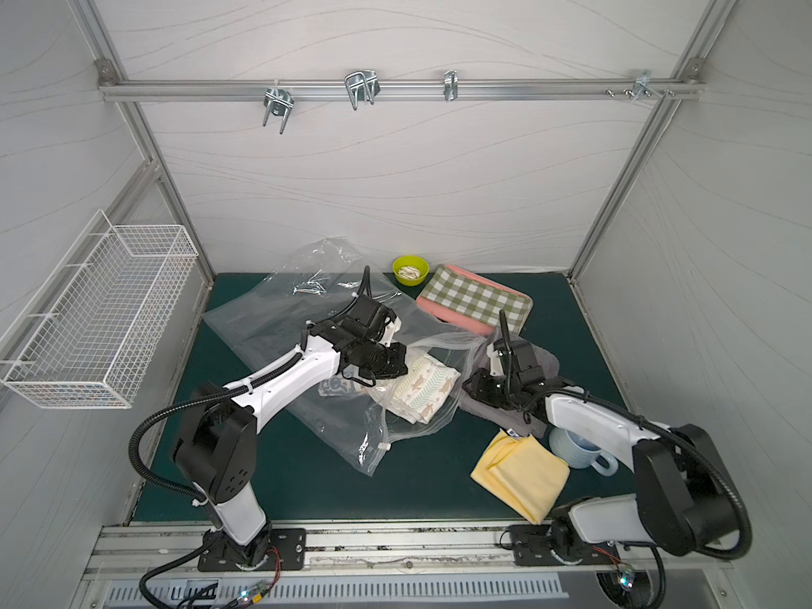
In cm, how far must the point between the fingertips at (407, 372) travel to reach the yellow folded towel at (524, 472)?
33.6
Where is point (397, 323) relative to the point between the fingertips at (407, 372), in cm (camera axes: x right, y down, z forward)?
-2.3, -11.0, -2.0
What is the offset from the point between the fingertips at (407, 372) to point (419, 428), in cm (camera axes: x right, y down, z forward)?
3.4, 13.9, 5.5
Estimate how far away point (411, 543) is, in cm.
76.8
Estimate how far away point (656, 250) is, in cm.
91.6
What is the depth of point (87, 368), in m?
0.656
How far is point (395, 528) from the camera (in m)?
0.788
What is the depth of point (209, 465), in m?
0.463
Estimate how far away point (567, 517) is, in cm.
66.4
